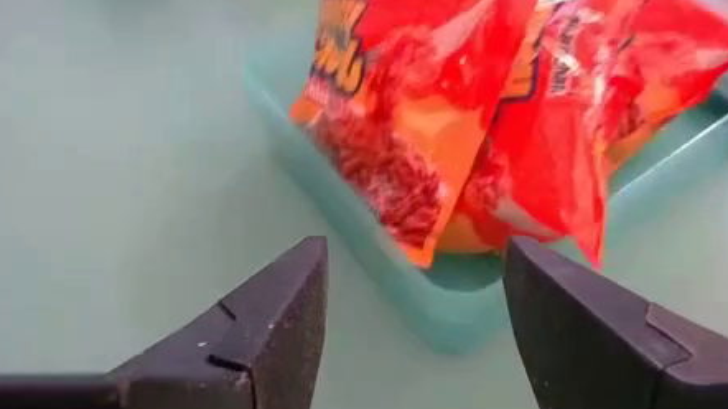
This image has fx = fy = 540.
1. The spot at pixel x=340, y=66 — depth, in metres? No need to be exact. Use a full sentence.
The scene depth at the spot at pixel x=340, y=66 is 0.26 metres.
2. How far back from the lens is the spot at pixel x=600, y=177, in metres? No need to be exact. Use a full sentence.
The z-distance from the camera to the spot at pixel x=600, y=177 is 0.21 metres.
3. Say which is more distant from the camera: the spot at pixel x=160, y=218 or the spot at pixel x=686, y=150. Use a full sentence.
Out of the spot at pixel x=160, y=218 and the spot at pixel x=686, y=150, the one further from the camera is the spot at pixel x=160, y=218.
4. Work out how far the spot at pixel x=282, y=7 is from the camera's viewpoint. (in metres) No need to be exact. Use a full sentence.
Along the camera's viewing axis, the spot at pixel x=282, y=7 is 0.43 metres out.
5. Give me the range from the camera to the spot at pixel x=147, y=358. (in metres) No need to be exact. Use a full sentence.
The spot at pixel x=147, y=358 appears at a camera distance of 0.06 metres.
6. The spot at pixel x=109, y=5 — depth, in metres? No need to be exact. Use a full sentence.
In this image, the depth of the spot at pixel x=109, y=5 is roughly 0.44 metres.
